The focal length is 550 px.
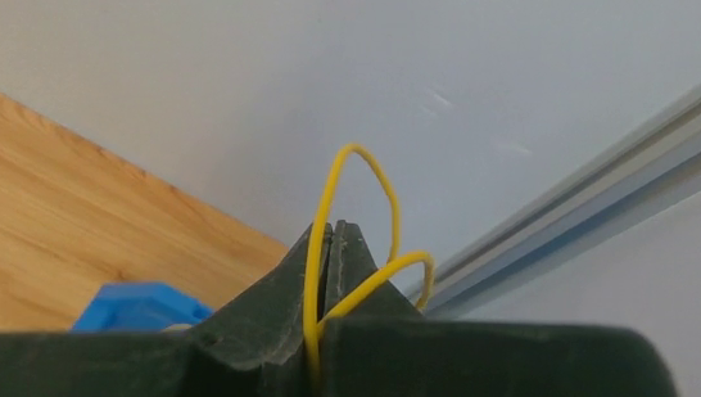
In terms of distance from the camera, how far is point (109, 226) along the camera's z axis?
0.438 m

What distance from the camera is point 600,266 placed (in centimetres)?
30.1

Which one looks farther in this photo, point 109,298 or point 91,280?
point 91,280

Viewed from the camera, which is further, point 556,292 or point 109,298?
point 109,298

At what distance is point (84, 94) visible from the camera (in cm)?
41.4

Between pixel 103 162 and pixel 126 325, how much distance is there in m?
0.161

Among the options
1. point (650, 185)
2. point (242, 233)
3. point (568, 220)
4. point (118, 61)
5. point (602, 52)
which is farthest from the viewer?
point (242, 233)

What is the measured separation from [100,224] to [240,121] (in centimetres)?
15.3

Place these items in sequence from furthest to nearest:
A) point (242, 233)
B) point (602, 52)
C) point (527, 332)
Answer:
1. point (242, 233)
2. point (602, 52)
3. point (527, 332)

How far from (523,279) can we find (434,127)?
0.119 metres

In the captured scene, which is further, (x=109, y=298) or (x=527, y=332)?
(x=109, y=298)

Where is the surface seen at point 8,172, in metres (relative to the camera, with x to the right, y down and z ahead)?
(-0.266, -0.020, 0.425)

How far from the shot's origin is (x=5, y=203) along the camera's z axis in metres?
0.414

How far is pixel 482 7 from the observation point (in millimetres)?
255

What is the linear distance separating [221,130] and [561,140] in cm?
22.9

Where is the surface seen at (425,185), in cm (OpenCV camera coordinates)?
(5.0, -0.9, 36.9)

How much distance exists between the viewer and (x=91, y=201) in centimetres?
44.1

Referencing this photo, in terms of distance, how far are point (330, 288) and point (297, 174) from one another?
0.312 meters

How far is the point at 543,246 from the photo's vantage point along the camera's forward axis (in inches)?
13.30

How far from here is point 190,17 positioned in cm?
32.0

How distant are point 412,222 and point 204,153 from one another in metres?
0.167

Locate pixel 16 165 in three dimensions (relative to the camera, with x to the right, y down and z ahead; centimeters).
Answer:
(-26.3, -2.7, 43.0)

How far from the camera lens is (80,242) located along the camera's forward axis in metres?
0.424
